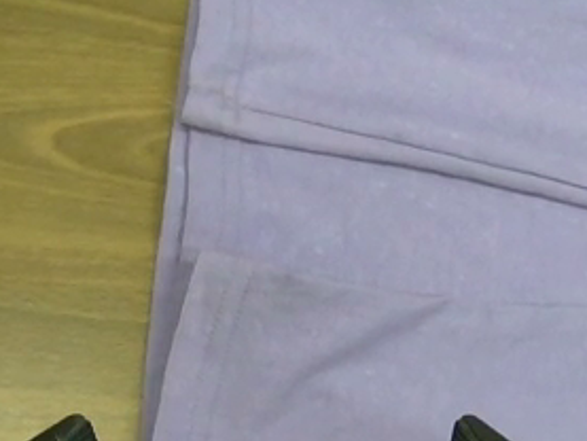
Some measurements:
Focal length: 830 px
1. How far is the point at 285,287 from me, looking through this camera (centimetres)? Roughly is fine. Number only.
30
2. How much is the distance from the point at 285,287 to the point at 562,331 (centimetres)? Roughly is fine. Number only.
11
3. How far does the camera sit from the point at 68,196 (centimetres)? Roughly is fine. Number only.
30
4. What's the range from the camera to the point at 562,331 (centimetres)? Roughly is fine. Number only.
32
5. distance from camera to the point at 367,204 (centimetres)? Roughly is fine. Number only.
32
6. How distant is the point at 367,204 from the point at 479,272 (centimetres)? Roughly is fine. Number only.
5
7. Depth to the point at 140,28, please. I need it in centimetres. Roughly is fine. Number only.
33
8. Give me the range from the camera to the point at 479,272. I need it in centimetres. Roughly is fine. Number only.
32
